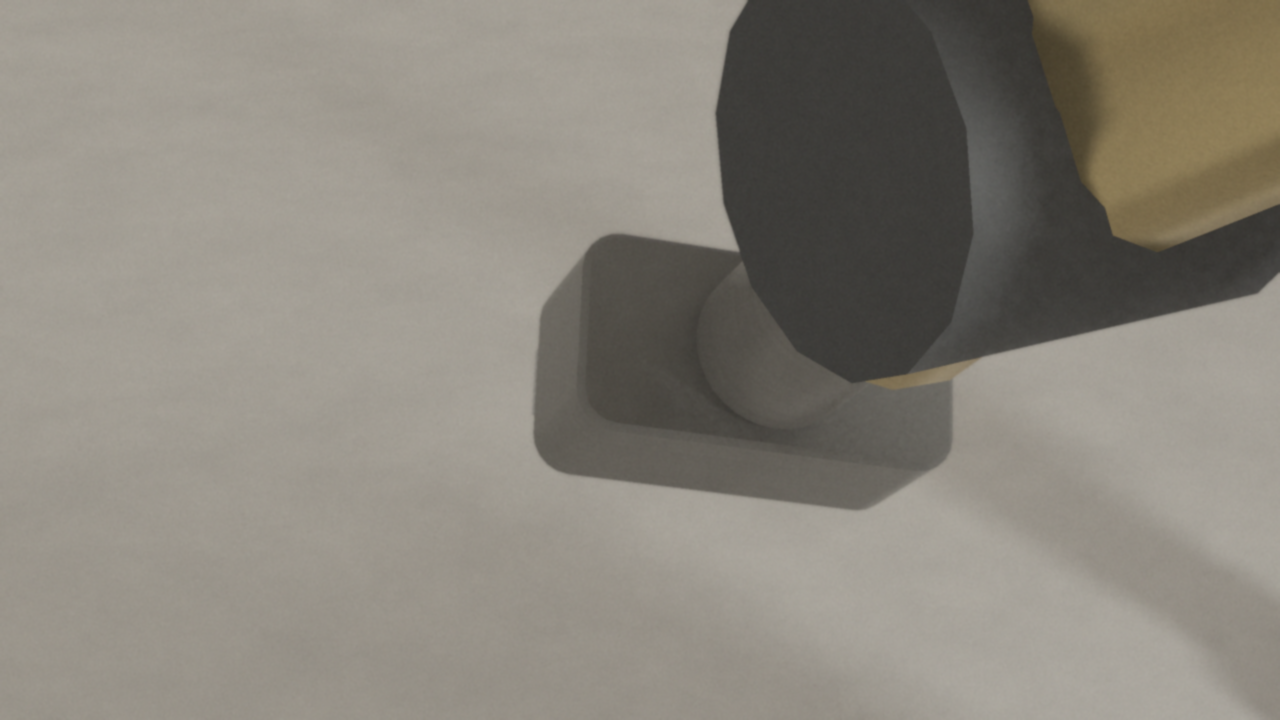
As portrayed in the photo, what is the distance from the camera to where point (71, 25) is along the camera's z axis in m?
1.76

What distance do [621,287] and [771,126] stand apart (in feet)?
0.45

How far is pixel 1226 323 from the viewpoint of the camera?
3.970ft

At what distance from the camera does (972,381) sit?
1.13 metres

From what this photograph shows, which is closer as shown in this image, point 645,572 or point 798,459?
point 798,459

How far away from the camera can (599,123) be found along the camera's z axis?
1535 mm

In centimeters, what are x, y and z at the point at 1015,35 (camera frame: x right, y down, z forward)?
(6.9, -6.0, 43.1)

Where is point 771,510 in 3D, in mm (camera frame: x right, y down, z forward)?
(56, 64, 993)

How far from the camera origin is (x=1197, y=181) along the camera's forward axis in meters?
0.42

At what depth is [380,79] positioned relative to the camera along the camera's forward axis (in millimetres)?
1628

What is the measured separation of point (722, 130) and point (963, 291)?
0.265 ft

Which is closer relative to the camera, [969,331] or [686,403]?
[969,331]

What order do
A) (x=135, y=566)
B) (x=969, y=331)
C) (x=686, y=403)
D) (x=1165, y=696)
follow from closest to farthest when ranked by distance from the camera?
(x=969, y=331) → (x=686, y=403) → (x=1165, y=696) → (x=135, y=566)

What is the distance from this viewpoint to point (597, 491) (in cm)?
100.8

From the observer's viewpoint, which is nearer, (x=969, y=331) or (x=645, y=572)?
(x=969, y=331)

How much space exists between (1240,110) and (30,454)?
2.414 feet

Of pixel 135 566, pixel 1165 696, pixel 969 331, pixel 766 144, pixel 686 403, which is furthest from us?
pixel 135 566

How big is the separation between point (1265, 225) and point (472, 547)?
0.54 metres

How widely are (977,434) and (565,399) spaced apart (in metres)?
0.50

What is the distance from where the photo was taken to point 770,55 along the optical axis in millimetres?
469

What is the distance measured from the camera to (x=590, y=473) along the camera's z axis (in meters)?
0.63

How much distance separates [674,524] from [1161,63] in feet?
1.92

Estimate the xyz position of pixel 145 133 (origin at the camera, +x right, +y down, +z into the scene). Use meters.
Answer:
(-0.317, -0.145, 1.497)
